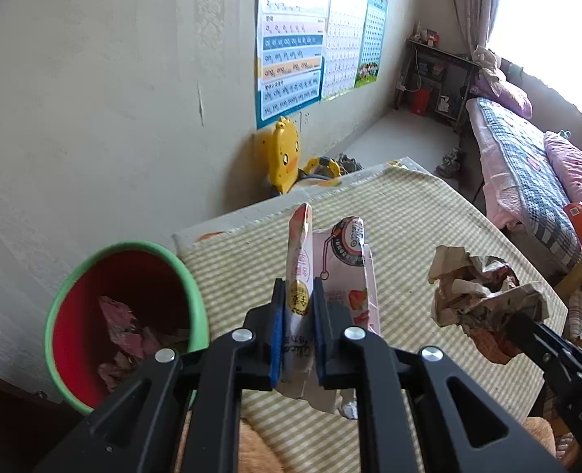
Distance of the tablecloth at [416, 227] from the lens?
(A) 38.7 centimetres
(B) 72.9 centimetres
A
How much depth separates point [258, 375] from the flattened pink milk carton at [334, 277]?
(A) 4.1 centimetres
(B) 5.8 centimetres
(C) 8.3 centimetres
B
What's the z-distance of the bin at [194, 293] from the camera?
(A) 13.5 centimetres
(B) 26.3 centimetres
B
Camera distance of point [185, 255]?
(A) 17.8 centimetres
(B) 33.2 centimetres
(C) 61.7 centimetres
B
checking depth order, point [194, 378] or the yellow duck toy at [285, 158] nearer the camera?
(A) point [194, 378]
(B) the yellow duck toy at [285, 158]
A
i need the depth for point [141, 270]
(A) 31.9 centimetres
(B) 45.1 centimetres
A
I want to know how far point [127, 173] is from the camera.
(A) 42.1 centimetres
(B) 83.3 centimetres
(C) 164.9 centimetres
(D) 21.3 centimetres
A
What distance separates the tablecloth at [416, 227] from the bin at [194, 293]?
(A) 34.9 centimetres
(B) 63.8 centimetres
A
